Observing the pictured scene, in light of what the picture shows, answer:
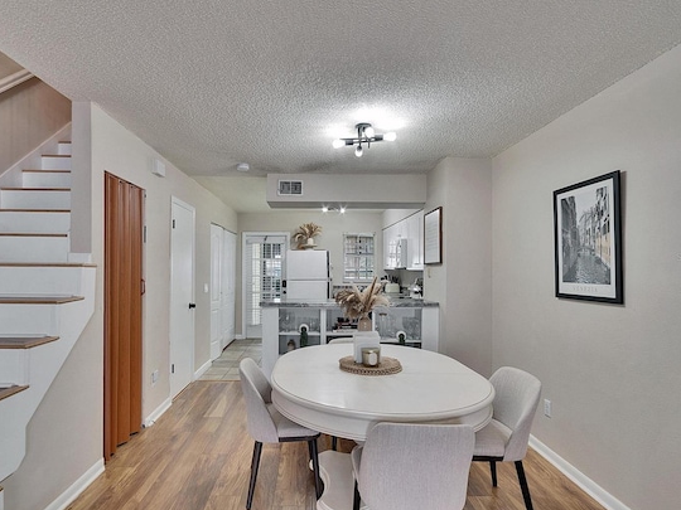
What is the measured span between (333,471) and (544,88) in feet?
8.62

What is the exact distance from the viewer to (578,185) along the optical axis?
249 cm

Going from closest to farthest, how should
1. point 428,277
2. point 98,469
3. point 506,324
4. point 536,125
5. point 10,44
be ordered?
point 10,44 → point 98,469 → point 536,125 → point 506,324 → point 428,277

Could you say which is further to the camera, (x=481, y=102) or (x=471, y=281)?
(x=471, y=281)

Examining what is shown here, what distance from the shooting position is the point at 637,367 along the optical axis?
6.85 ft

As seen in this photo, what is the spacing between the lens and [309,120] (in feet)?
8.71

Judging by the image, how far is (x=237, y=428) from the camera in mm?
3141

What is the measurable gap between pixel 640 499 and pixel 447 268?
2023 millimetres

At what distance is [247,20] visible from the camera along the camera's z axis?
1.56 m

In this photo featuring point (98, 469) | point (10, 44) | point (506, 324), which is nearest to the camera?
point (10, 44)

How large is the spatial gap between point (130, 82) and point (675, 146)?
2.85 metres

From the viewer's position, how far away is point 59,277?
2.07m

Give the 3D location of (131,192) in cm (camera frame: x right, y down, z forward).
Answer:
(-167, -50, 285)

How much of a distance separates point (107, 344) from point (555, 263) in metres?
3.21

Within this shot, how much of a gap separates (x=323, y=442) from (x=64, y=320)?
2.09m

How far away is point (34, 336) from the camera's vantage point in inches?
72.5

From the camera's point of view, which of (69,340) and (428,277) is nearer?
(69,340)

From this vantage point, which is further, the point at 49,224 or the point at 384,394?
the point at 49,224

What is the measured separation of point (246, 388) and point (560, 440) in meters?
2.21

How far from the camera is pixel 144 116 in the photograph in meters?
2.53

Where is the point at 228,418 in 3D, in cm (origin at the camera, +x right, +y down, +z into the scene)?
(-103, 151, 334)

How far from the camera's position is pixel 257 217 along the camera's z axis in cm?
697

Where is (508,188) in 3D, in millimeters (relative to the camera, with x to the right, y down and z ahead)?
(1479, -590, 3383)
